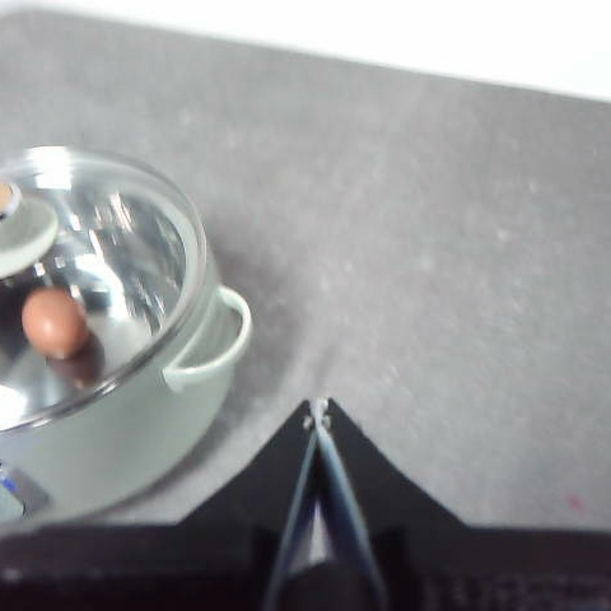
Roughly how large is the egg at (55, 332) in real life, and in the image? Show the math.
Actual span ≈ 5.1 cm
Opposite edges: (55, 288), (55, 358)
Apparent span = 358 - 288 = 70 px
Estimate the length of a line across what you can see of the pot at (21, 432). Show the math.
Actual span ≈ 25.6 cm
Opposite edges: (74, 150), (78, 514)
Apparent span = √((78 - 74)² + (514 - 150)²) = 364 px
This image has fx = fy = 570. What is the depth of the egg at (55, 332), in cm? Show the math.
Distance from the camera = focal length × actual span / apparent span = 570 × 5.1 / 70 = 41.5 cm
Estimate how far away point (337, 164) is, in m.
0.650
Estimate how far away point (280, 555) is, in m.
0.078
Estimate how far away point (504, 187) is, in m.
0.614
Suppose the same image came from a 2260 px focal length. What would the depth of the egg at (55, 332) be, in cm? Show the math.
Distance from the camera = focal length × actual span / apparent span = 2260 × 5.1 / 70 = 164.7 cm
